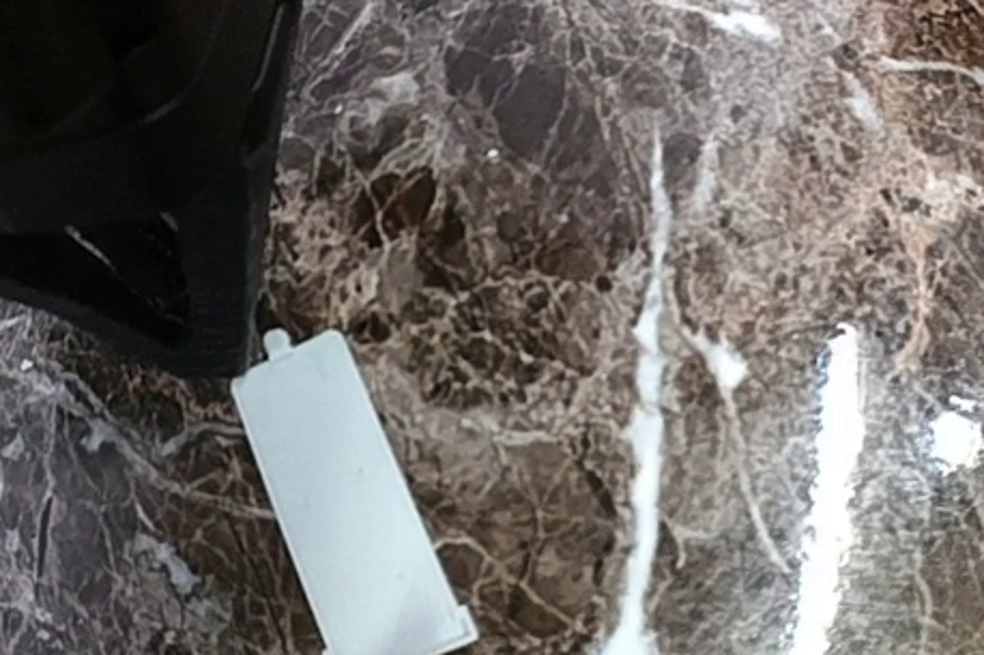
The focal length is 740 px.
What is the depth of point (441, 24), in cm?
15.8
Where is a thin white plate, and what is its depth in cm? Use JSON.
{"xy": [381, 595], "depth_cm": 12.0}
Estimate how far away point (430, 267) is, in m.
0.14
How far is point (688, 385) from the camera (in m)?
0.12
